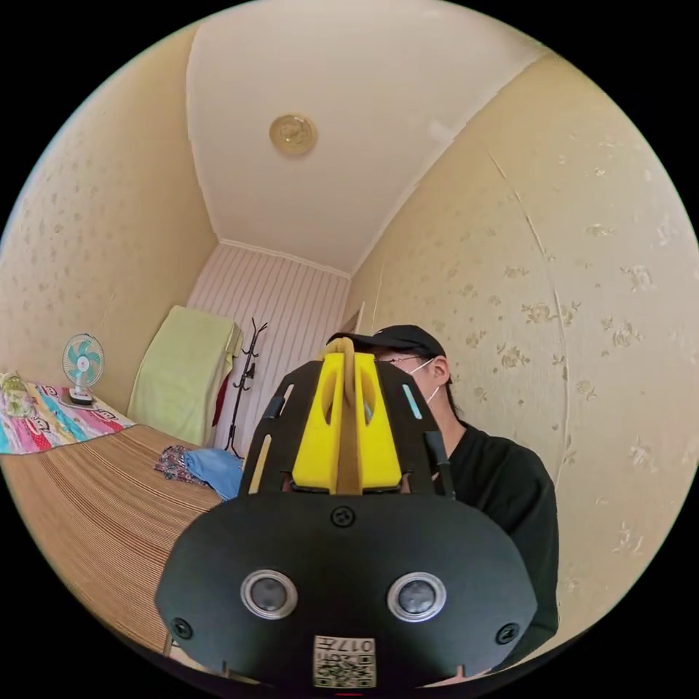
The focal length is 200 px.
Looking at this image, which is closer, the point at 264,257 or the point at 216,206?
the point at 216,206

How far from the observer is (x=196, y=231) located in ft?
8.591

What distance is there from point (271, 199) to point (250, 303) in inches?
74.66

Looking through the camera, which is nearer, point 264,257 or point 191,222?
point 191,222

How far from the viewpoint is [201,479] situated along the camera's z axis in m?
0.965

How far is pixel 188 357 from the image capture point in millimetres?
2512

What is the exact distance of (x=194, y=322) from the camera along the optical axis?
8.965ft

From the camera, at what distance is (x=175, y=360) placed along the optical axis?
2413mm

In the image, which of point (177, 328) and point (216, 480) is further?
point (177, 328)

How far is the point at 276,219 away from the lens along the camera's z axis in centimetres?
293.9

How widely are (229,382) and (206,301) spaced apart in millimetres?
1633

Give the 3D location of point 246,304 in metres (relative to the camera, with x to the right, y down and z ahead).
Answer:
(-2.036, -0.993, 3.471)

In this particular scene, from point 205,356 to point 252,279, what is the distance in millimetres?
1814

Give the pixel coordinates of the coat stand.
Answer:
(243, 379)

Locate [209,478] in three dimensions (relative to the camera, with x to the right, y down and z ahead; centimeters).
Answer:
(-95.5, 79.6, 99.8)

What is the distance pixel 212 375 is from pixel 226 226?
2.925 m

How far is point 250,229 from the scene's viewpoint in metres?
3.181

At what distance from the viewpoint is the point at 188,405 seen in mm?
2337
